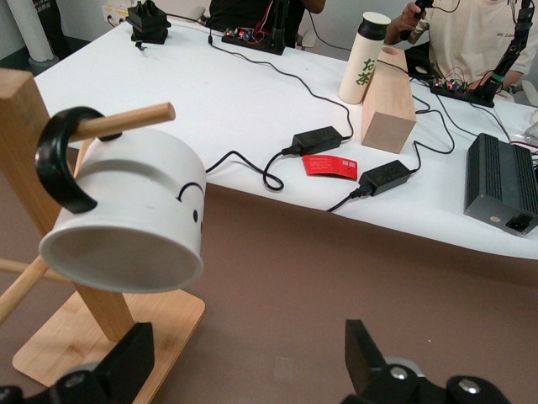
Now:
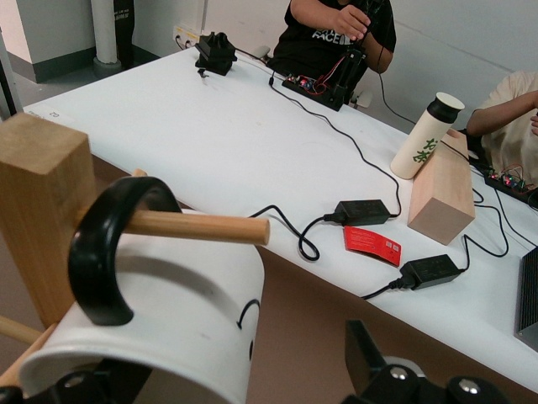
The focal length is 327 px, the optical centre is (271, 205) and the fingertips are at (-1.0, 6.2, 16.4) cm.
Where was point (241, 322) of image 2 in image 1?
[180, 197]
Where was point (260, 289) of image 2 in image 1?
[200, 177]
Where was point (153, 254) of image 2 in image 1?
[107, 157]
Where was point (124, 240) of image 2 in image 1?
[86, 155]
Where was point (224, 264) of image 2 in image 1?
[161, 154]
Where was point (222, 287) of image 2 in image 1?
[161, 169]
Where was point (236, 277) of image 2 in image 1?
[173, 162]
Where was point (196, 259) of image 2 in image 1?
[138, 154]
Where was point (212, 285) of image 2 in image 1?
[152, 169]
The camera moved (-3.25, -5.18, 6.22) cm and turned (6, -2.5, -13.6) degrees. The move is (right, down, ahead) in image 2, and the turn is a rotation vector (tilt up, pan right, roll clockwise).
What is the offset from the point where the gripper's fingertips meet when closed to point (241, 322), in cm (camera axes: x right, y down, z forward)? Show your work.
Match in image 1: (180, 197)
Lens distortion: small
With the camera's turn undone = (180, 197) rotated by (-6, 2.5, 13.6) degrees = (195, 212)
Shift in y = 212 - 322 = -110 px
Pixels from centre = 212 - 205 = 7 px
Depth = (focal length * move down - pixels from centre * move ahead) / shift = (327 * (-5.18) - 7 * 6.22) / (-110) = (-1693.86 - 43.54) / (-110) = -1737.4 / (-110) = 15.8 cm
Right of the camera = (x - centre x) * depth / focal length = (241 - 271) * 15.8 / 327 = -1.4 cm
Down from the camera = (y - centre y) * depth / focal length = (322 - 205) * 15.8 / 327 = 5.7 cm
Offset = (right, down, depth) - fingertips = (-1.4, 5.7, 15.8) - (-1.0, 6.2, 16.4) = (-0.4, -0.5, -0.6) cm
Would the fingertips close on that exact spot? yes
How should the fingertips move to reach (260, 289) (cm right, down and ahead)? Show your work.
Match in image 1: (200, 177)
Lens distortion: small
With the camera's turn undone = (200, 177) rotated by (-6, 2.5, 13.6) degrees = (219, 197)
Shift in y = 197 - 289 = -92 px
Pixels from centre = 197 - 205 = -8 px
Depth = (focal length * move down - pixels from centre * move ahead) / shift = (327 * (-5.18) - (-8) * 6.22) / (-92) = (-1693.86 - (-49.76)) / (-92) = -1644.1 / (-92) = 17.9 cm
Right of the camera = (x - centre x) * depth / focal length = (260 - 271) * 17.9 / 327 = -0.6 cm
Down from the camera = (y - centre y) * depth / focal length = (289 - 205) * 17.9 / 327 = 4.6 cm
Offset = (right, down, depth) - fingertips = (-0.6, 4.6, 17.9) - (-1.0, 6.2, 16.4) = (0.4, -1.6, 1.5) cm
Would the fingertips close on that exact spot? no
